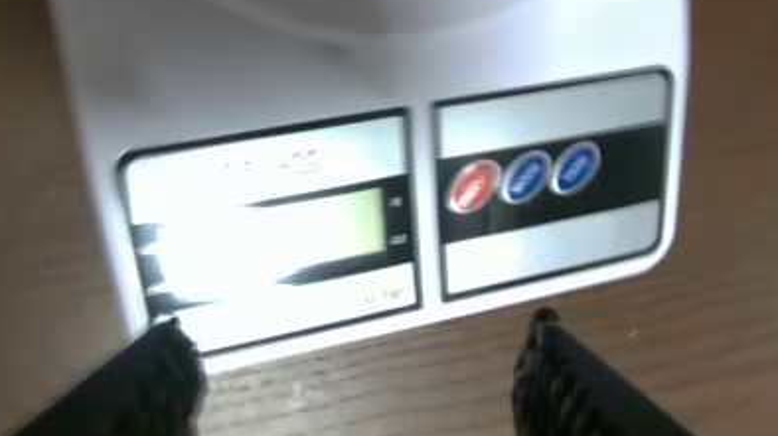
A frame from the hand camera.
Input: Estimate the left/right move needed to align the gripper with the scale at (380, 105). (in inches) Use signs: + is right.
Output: 0.2
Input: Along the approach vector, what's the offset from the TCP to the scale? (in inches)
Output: 2.7
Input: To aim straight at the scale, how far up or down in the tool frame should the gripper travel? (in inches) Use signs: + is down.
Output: -0.5
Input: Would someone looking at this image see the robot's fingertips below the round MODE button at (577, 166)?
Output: yes
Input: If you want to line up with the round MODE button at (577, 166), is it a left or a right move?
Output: right
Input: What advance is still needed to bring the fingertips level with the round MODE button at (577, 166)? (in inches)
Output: 3.1
